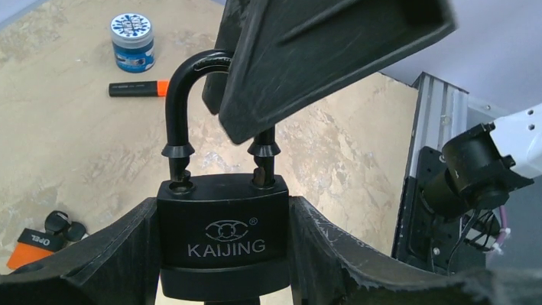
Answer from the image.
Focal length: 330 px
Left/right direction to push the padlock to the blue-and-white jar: left.
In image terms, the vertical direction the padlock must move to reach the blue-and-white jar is up.
